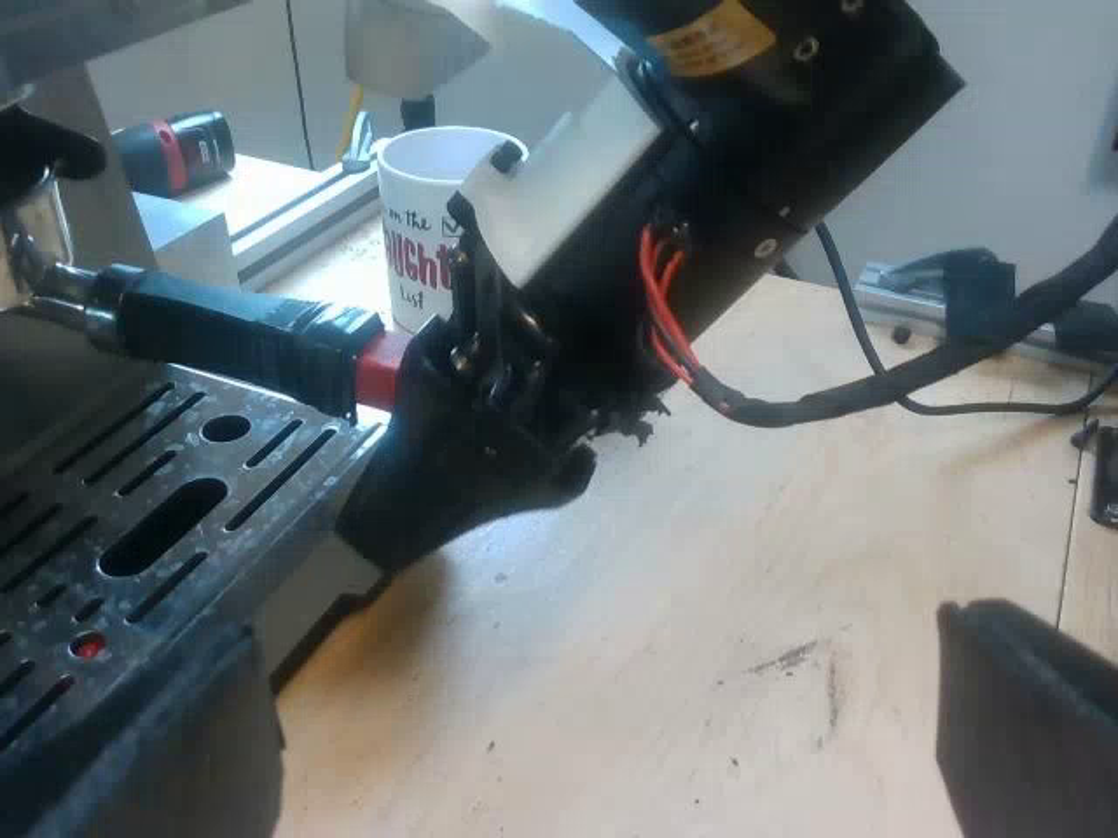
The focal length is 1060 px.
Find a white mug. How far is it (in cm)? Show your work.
Location: (421, 227)
Edge pixels: (390, 294), (458, 125)
Apparent size = √((458 - 390)² + (294 - 125)²) = 182 px
Actual size ≈ 10.3 cm
Distance = focal length × actual size / apparent size = 1060 × 10.3 / 182 = 60.0 cm
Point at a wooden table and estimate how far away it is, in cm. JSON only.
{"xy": [734, 576], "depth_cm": 44.7}
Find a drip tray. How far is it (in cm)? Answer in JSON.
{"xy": [158, 507], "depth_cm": 38.8}
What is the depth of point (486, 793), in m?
0.359
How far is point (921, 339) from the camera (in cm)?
60.9
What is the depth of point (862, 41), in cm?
26.1
